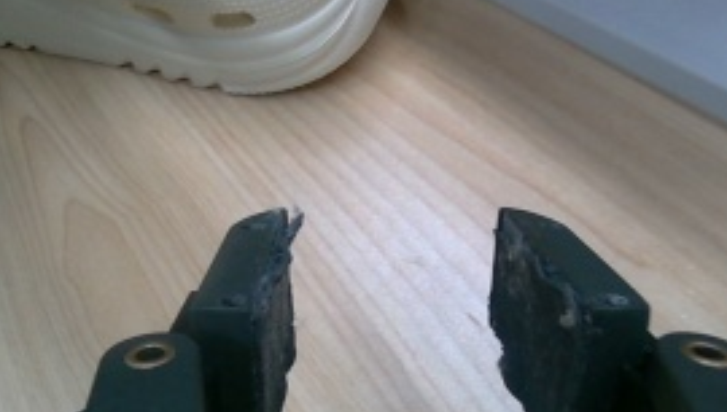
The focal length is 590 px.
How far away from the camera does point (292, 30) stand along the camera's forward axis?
0.208 metres

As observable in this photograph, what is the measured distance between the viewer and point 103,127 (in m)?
0.234

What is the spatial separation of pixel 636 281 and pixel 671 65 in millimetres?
79

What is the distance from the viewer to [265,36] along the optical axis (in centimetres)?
21.0

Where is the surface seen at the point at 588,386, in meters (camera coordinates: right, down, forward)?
(0.028, 0.023, 0.073)

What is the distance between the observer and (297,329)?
171 millimetres

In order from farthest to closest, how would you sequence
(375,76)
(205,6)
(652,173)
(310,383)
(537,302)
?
(375,76), (205,6), (652,173), (310,383), (537,302)

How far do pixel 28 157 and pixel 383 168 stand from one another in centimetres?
14.5

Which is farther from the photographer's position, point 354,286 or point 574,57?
point 574,57

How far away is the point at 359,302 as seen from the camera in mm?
174

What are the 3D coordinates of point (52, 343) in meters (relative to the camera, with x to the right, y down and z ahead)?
(-0.099, 0.044, 0.181)

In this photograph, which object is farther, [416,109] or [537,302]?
[416,109]

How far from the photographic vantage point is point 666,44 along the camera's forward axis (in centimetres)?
20.2

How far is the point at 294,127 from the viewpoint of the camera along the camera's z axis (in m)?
0.218

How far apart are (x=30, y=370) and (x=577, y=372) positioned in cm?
16.8

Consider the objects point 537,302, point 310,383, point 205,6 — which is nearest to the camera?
point 537,302

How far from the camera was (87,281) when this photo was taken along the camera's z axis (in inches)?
7.57

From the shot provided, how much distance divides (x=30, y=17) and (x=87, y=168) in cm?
8.1

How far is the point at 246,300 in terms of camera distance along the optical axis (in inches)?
2.79

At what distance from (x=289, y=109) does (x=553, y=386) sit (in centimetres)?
16.7

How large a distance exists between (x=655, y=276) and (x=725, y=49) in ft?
0.279

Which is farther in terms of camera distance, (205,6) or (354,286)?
(205,6)

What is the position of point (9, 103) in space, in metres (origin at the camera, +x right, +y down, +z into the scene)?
(-0.156, -0.045, 0.253)
